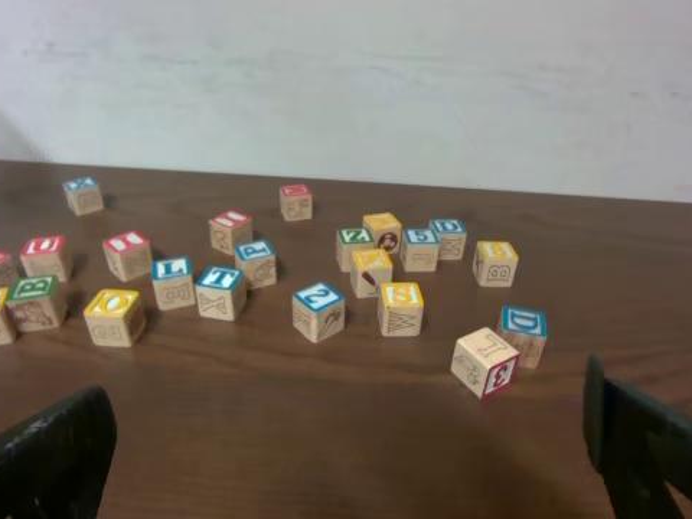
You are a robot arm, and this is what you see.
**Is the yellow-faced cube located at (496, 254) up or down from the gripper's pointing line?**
Down.

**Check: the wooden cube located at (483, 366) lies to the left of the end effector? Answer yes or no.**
No.

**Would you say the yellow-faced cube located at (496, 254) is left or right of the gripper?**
Right.

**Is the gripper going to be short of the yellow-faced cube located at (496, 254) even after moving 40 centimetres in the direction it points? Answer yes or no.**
No.

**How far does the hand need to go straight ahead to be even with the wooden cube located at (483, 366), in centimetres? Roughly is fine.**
17 centimetres.

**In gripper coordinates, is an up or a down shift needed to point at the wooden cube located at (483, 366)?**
Down.

